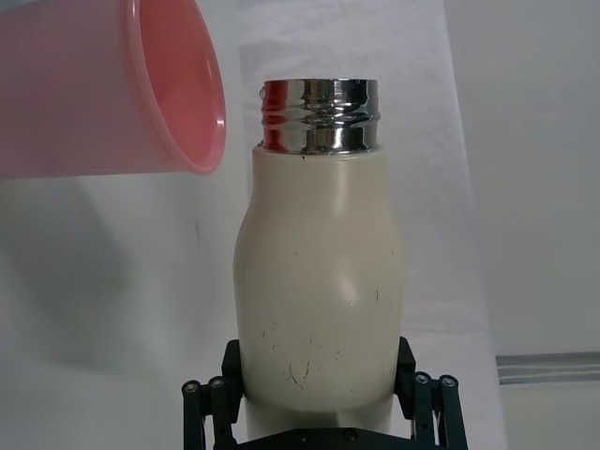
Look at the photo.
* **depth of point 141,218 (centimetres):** 23.6
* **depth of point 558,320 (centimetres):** 70.1
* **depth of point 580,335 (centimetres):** 69.4
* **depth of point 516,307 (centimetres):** 71.2
